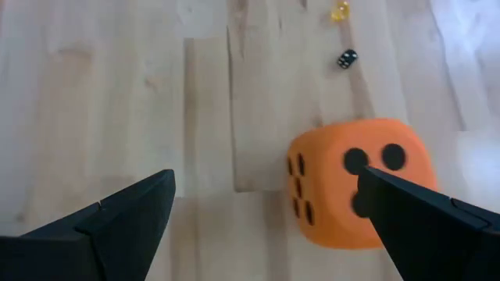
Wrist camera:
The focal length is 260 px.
Q: If the gripper shifted slightly right, as seen from its camera, would its distance to the orange-red die at <377, 143> become smaller or larger?
A: Smaller.
Q: In top-left-origin pixel coordinates, would checking whether the y of the orange-red die at <377, 143> is below the y of the small black die at <348, 58> numerically return true?
A: No.
Q: Would you agree or disagree that, from the camera's view, the orange-red die at <377, 143> is not on the gripper's left?
A: Agree.
Q: Suppose the gripper picks items starting from the bottom of the frame and working up. Which of the small black die at <348, 58> or the orange-red die at <377, 143> does it pick first?
A: The orange-red die.
